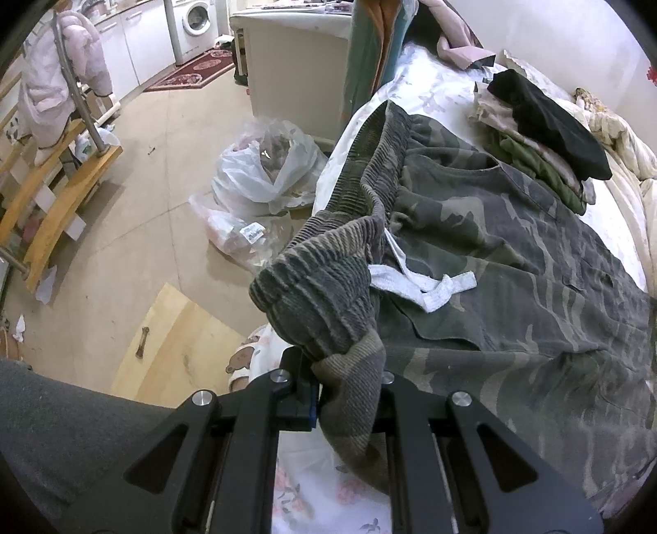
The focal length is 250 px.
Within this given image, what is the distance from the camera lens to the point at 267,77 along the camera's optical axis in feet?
1.922

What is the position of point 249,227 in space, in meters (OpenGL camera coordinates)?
(-0.222, 0.102, -0.665)

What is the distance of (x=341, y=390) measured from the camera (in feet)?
0.255

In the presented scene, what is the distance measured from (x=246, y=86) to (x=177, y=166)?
2.486 feet

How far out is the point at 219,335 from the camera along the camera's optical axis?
50.6 cm

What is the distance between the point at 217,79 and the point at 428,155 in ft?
5.951

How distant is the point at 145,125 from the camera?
1.038 m

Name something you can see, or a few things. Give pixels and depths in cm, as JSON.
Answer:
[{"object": "bed", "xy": [431, 95], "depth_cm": 36.4}, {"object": "white drawstring", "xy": [423, 283], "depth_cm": 18.2}]

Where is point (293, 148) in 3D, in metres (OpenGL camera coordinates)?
(-0.108, 0.341, -0.679)

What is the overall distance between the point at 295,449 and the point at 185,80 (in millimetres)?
2215

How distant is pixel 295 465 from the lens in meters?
0.124

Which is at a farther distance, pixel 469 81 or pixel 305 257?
pixel 469 81

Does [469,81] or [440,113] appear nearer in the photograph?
[440,113]

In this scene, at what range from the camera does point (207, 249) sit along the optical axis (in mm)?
730

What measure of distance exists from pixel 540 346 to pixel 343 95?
1.648 ft

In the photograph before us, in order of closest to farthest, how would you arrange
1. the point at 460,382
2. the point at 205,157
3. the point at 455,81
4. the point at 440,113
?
the point at 460,382 → the point at 440,113 → the point at 455,81 → the point at 205,157

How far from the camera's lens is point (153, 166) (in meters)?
0.885

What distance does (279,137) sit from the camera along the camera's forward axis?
2.294 ft
